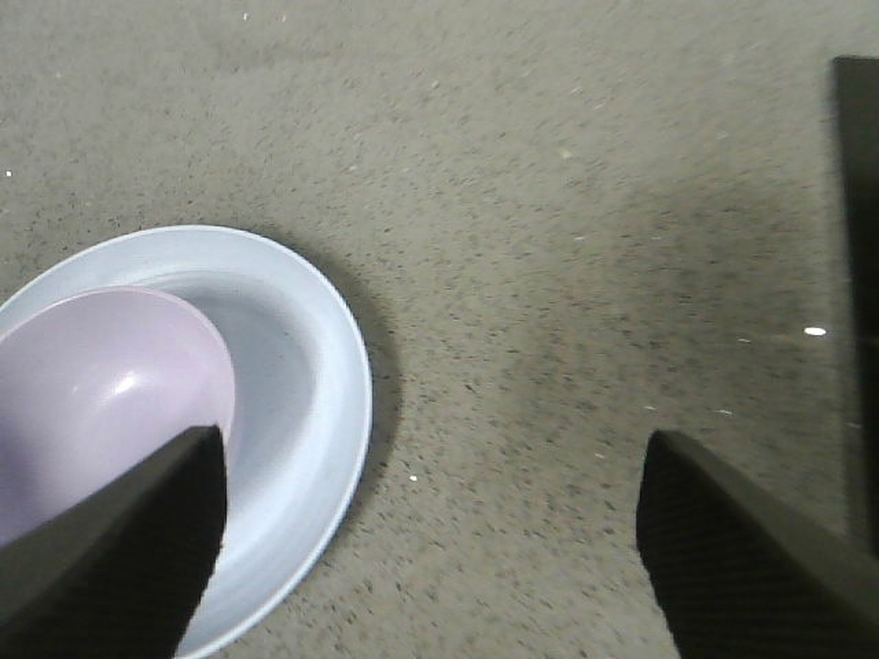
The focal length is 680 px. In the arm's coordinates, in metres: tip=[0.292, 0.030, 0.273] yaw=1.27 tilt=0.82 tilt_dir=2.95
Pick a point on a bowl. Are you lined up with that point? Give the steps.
Bowl: at (120, 367)
Spot straight below the gripper: (485, 572)
Gap right in the image ~ -0.192 m
Gap up in the image ~ 0.102 m
Image right, in the arm's axes = (cos(yaw), sin(yaw)) = (cos(1.27), sin(1.27)) = (0.296, 0.955)
Image up, in the arm's axes = (-sin(yaw), cos(yaw)) = (-0.955, 0.296)
Move = gap right * image right + gap up * image up = -0.192 * (0.296, 0.955) + 0.102 * (-0.955, 0.296) = (-0.154, -0.153) m
Goal = tip + move = (0.292, 0.030) + (-0.154, -0.153) = (0.138, -0.123) m
Length of the move = sqrt((-0.154)**2 + (-0.153)**2) = 0.217 m
Lined up (within 0.02 m)? 0.217 >= 0.02, so no
